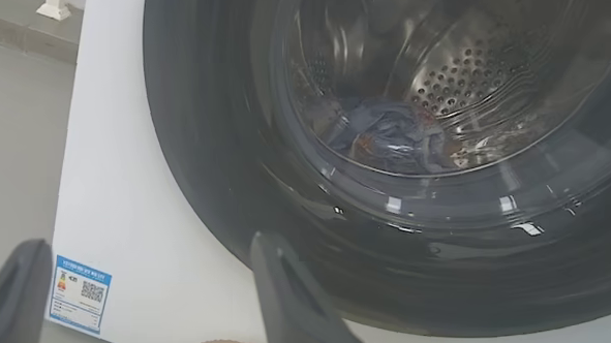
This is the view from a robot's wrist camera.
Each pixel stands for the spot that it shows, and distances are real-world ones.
- Give me the direct distance from the spot at pixel 159,48 to the spot at pixel 584,173.
- about 36.8 centimeters
- If I'm looking through this camera, how far away is the spot at pixel 492,247?
- about 48.5 centimeters
- Can you tell how far the spot at pixel 529,291 is from the camera?
- about 48.2 centimeters
- Who is nearer to the camera, the spot at pixel 112,190 or the spot at pixel 159,48?
- the spot at pixel 159,48
- Straight-line distance, the spot at pixel 492,247 to the spot at pixel 112,190?
- about 35.0 centimeters
- Tell me how far into the scene the spot at pixel 401,79 sits, measured from the camera.
- about 46.2 centimeters
